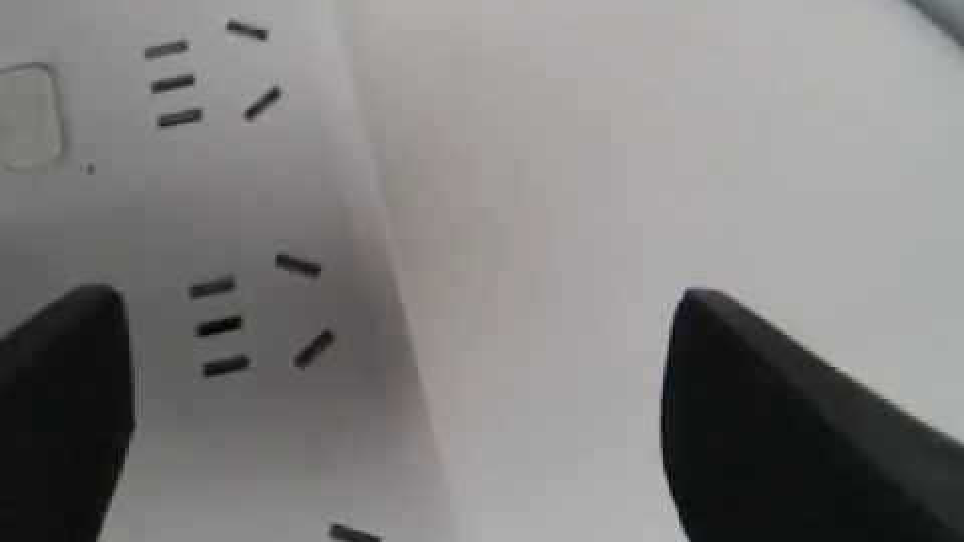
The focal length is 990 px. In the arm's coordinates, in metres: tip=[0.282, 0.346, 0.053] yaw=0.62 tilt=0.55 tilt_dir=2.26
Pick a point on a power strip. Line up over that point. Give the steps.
Power strip: at (147, 119)
Where the gripper would land: (398, 393)
Gap right in the image ≈ -0.042 m
Gap up in the image ≈ 0.044 m
Image right, in the arm's axes = (cos(yaw), sin(yaw)) = (cos(0.62), sin(0.62)) = (0.814, 0.581)
Image up, in the arm's axes = (-sin(yaw), cos(yaw)) = (-0.581, 0.814)
Move = gap right * image right + gap up * image up = -0.042 * (0.814, 0.581) + 0.044 * (-0.581, 0.814) = (-0.060, 0.011) m
Goal = tip + move = (0.282, 0.346) + (-0.060, 0.011) = (0.222, 0.357) m
Length of the move = sqrt((-0.060)^2 + 0.011^2) = 0.061 m
Lined up already (within 0.02 m)? 0.061 >= 0.02, so no
